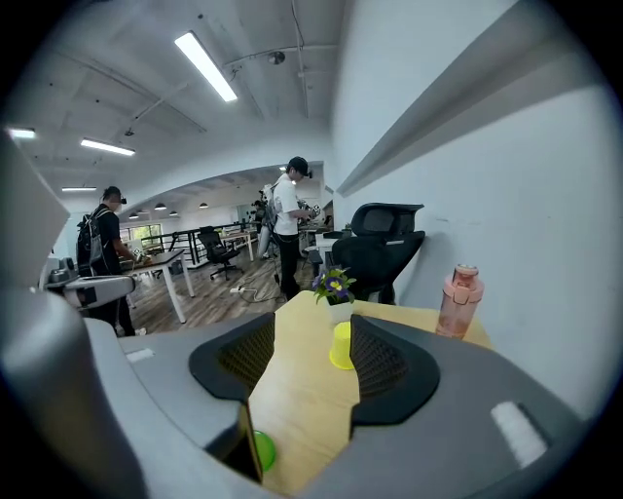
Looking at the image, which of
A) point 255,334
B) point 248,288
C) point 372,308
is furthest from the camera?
point 248,288

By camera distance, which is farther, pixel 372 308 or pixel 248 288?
pixel 248 288

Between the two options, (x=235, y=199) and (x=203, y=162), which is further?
(x=235, y=199)

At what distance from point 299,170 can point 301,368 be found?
5.058 feet

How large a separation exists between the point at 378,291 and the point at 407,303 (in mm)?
292

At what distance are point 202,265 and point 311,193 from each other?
3.950m

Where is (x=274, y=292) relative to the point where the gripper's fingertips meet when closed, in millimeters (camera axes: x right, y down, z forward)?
(-522, 641, 1881)

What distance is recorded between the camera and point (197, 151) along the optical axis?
2.578 metres

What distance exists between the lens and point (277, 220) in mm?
1437

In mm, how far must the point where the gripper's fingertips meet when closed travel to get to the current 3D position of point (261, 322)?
35

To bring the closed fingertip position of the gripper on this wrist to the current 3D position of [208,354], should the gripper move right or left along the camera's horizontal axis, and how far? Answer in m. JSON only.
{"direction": "left", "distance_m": 0.033}

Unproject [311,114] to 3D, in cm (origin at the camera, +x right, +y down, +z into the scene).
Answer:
(-2.3, -264.9, 240.8)

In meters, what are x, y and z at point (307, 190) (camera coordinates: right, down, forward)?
(-0.170, -1.823, 4.791)

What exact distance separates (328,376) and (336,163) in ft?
8.940

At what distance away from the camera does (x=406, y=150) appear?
2.356ft

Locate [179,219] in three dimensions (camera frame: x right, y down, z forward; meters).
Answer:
(-5.210, -0.958, 4.541)

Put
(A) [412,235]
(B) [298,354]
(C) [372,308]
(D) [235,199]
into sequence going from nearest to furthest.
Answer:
1. (B) [298,354]
2. (C) [372,308]
3. (A) [412,235]
4. (D) [235,199]

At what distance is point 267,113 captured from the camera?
233.2cm

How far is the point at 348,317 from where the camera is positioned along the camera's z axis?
37.0 cm

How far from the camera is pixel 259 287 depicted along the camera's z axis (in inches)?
86.35

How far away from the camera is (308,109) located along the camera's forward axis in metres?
2.224

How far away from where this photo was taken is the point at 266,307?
5.403ft

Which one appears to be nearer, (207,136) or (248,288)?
(248,288)

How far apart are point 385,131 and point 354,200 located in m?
1.437

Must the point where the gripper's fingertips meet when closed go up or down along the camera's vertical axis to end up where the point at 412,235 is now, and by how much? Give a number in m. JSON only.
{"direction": "up", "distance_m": 0.094}

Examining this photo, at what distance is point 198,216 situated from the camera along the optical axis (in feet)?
15.106

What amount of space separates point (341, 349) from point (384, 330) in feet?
0.756
